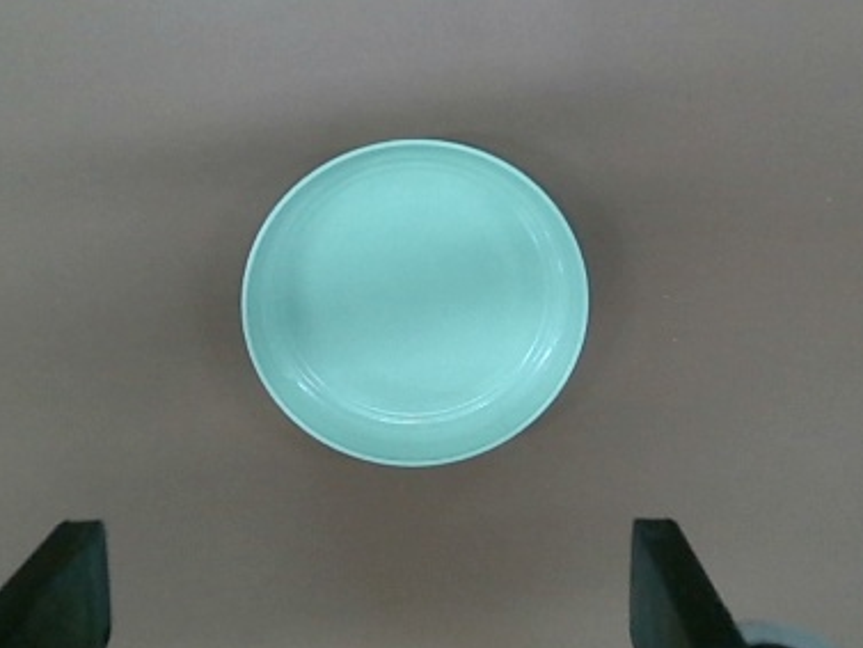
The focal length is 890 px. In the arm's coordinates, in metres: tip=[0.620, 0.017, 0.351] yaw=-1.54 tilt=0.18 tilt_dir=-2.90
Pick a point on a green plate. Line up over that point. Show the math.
Green plate: pixel (413, 280)
Spot straight below the gripper: (385, 156)
Offset right in the image ≈ 0.014 m
Offset up in the image ≈ -0.077 m
Image right, in the arm's axes = (cos(yaw), sin(yaw)) = (cos(-1.54), sin(-1.54)) = (0.031, -1.000)
Image up, in the arm's axes = (-sin(yaw), cos(yaw)) = (1.000, 0.031)
Move = offset right × image right + offset up × image up = 0.014 × (0.031, -1.000) + (-0.077) × (1.000, 0.031) = (-0.077, -0.016) m
Target = tip + move = (0.620, 0.017) + (-0.077, -0.016) = (0.543, 0.001) m
Distance to move = √((-0.077)² + (-0.016)²) = 0.079 m
Lined up already (within 0.02 m)? 0.079 ≥ 0.02, so no
